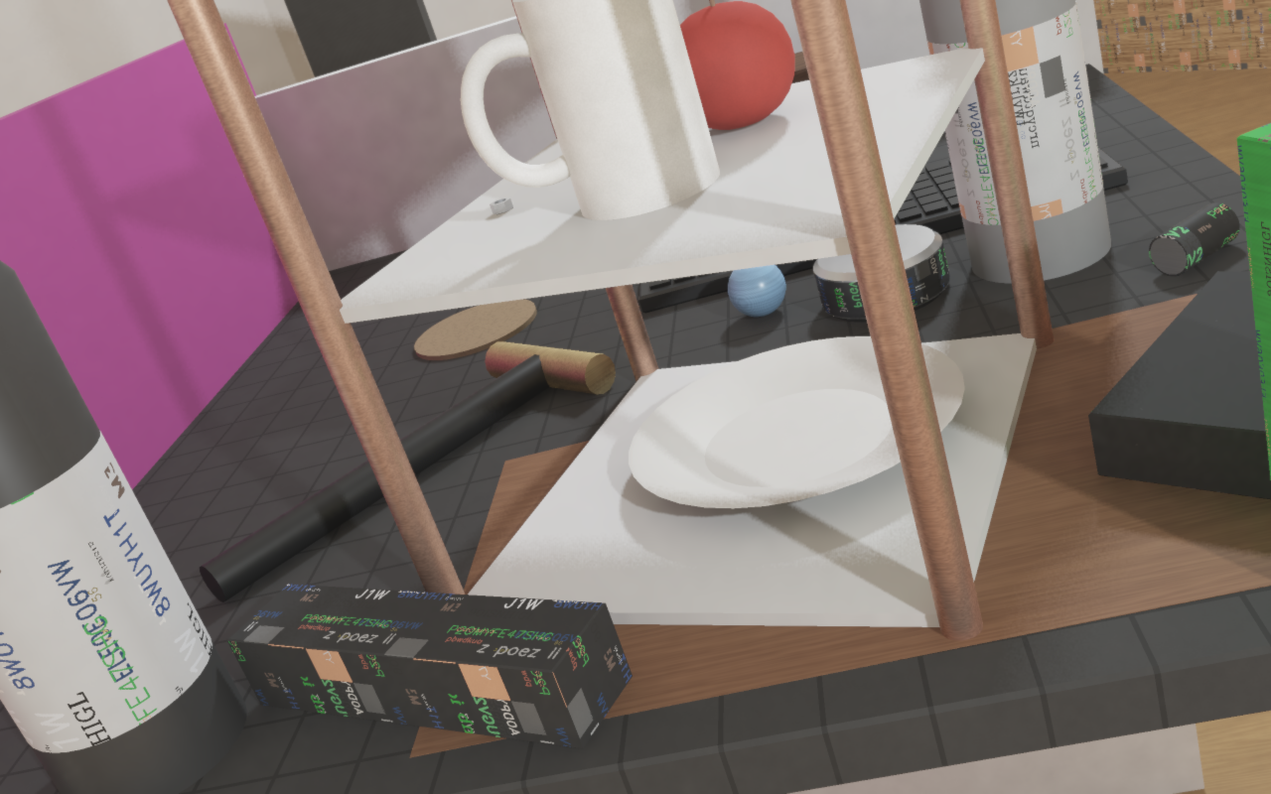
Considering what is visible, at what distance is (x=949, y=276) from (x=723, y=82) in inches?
11.14

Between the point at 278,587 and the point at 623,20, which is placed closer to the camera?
the point at 623,20

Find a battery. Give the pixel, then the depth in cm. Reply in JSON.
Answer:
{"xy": [1194, 239], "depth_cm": 71.3}

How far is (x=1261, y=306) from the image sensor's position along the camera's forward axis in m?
0.423

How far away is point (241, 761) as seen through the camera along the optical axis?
56.3 centimetres

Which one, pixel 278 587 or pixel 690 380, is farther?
pixel 690 380

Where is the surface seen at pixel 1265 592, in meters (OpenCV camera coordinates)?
(0.237, 0.073, 0.465)

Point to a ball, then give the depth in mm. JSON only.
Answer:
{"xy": [757, 290], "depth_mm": 833}

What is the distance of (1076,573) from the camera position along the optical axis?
1.664ft

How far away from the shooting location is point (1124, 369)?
2.114ft

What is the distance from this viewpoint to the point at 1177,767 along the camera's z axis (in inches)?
60.80

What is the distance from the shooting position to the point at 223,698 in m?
0.577

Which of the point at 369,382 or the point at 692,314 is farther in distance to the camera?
the point at 692,314

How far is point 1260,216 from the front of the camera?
407 millimetres

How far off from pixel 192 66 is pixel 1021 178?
824mm

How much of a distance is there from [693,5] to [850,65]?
836mm

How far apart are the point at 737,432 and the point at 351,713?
25.5 centimetres

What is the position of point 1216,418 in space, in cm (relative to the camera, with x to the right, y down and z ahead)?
(24.3, 0.9, 51.8)

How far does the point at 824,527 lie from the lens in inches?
22.89
